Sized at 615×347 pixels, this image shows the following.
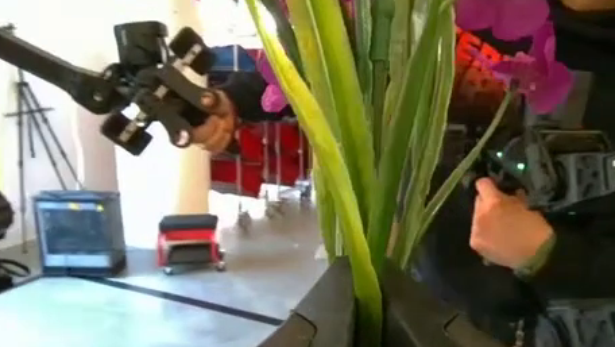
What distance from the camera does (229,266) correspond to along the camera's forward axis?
3115 millimetres

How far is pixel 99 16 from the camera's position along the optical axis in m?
3.138

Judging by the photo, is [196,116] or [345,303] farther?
[196,116]

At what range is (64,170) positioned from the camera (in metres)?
3.343

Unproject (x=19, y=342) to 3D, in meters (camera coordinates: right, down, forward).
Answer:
(-1.422, 0.834, 2.141)

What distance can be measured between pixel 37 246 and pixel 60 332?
3.509ft

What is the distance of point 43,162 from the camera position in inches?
129.58

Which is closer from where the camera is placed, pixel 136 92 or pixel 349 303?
pixel 349 303

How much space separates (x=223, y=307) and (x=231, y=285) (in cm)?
29.1

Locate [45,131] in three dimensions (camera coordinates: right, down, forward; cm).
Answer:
(-193.7, -30.5, 330.3)

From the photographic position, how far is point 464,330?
67mm

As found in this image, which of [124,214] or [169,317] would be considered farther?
[124,214]

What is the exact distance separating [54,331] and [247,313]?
992mm

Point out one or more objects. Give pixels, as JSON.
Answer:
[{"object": "purple stem", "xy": [347, 155]}]

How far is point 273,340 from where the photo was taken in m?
0.064

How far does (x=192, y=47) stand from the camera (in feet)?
2.207

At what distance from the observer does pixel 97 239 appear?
2973 millimetres

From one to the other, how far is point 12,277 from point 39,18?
2.832m
